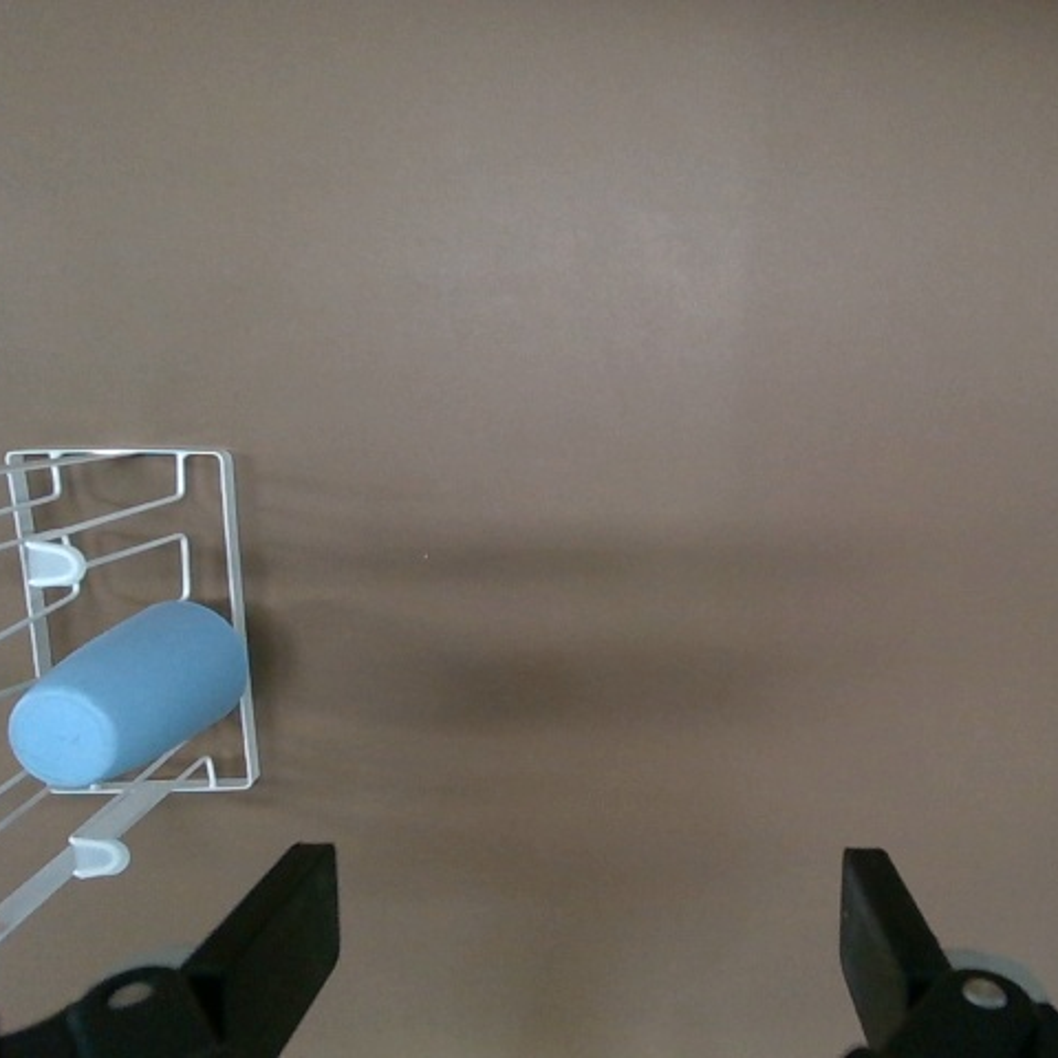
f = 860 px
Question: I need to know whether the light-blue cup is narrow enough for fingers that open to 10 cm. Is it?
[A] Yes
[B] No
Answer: [A] Yes

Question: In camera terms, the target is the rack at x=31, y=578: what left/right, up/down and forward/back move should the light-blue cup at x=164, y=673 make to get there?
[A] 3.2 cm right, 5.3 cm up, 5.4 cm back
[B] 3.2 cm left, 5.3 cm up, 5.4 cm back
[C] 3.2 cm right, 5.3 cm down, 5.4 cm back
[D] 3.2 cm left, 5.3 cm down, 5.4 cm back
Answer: [B] 3.2 cm left, 5.3 cm up, 5.4 cm back

